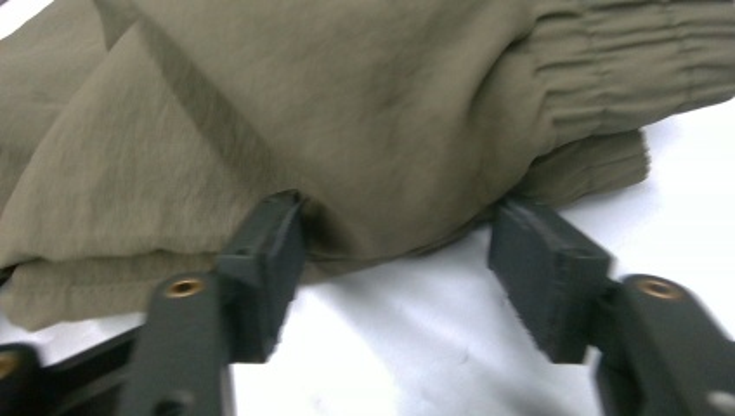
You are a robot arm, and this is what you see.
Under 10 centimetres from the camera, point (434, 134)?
yep
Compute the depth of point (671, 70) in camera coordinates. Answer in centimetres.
~8 centimetres
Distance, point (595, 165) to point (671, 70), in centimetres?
~3 centimetres
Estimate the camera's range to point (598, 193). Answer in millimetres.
~109 millimetres
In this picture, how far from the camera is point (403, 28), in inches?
~3 inches
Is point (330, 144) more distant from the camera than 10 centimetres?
nope
